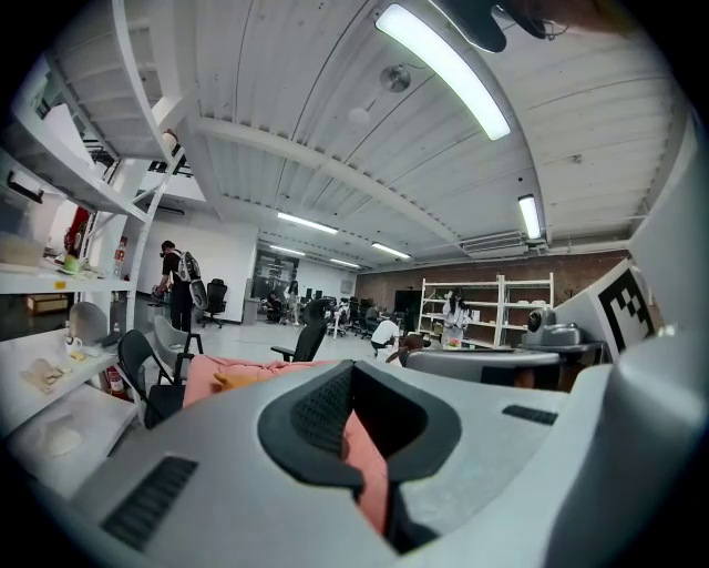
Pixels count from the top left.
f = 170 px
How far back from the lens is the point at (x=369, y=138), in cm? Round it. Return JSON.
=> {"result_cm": 151}
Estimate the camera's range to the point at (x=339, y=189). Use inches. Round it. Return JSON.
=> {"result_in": 100}
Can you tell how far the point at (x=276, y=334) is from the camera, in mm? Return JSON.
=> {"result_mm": 3974}
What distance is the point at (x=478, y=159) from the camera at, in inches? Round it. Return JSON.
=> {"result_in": 55}
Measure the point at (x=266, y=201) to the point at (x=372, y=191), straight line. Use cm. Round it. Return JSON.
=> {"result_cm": 230}
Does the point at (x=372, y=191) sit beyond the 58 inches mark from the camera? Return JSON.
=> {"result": true}
